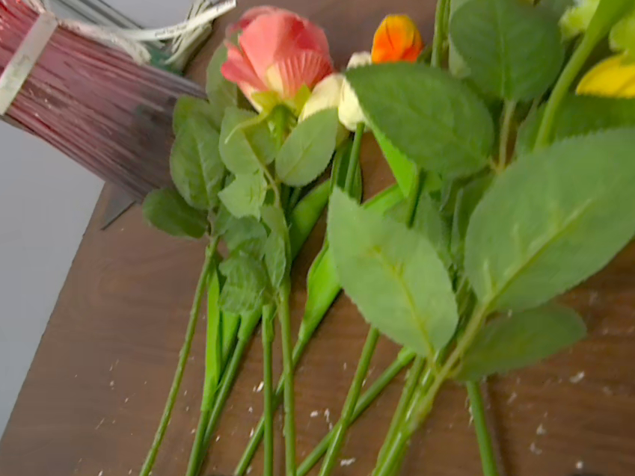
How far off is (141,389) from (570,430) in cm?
36.2

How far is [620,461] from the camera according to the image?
15.3cm

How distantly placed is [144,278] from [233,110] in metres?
0.247

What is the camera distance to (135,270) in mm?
557

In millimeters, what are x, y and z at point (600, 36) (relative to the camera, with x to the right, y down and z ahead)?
(93, -62, 153)

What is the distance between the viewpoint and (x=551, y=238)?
0.126 meters

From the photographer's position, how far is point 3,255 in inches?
29.27

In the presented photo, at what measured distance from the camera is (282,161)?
31.3 cm

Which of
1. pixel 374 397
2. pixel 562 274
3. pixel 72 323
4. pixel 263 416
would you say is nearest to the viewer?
pixel 562 274

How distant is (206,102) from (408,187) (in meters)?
0.181

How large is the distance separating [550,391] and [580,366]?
14 millimetres

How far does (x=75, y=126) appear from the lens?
1.137 feet

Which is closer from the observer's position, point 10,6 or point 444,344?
point 444,344

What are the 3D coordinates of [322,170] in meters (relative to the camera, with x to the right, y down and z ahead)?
(0.006, -0.039, 0.309)

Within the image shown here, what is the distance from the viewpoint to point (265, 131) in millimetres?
327

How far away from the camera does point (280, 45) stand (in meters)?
0.310

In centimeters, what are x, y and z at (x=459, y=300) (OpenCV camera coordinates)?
(4.6, 1.8, 15.5)

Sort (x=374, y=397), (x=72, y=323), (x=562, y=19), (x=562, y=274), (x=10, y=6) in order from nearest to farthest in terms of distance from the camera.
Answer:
1. (x=562, y=274)
2. (x=562, y=19)
3. (x=374, y=397)
4. (x=10, y=6)
5. (x=72, y=323)

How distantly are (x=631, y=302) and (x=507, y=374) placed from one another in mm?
53

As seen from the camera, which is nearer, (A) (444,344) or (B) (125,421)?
(A) (444,344)

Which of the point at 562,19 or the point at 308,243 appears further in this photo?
the point at 308,243

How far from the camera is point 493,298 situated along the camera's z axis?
0.454 feet

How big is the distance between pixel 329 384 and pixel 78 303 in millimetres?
499
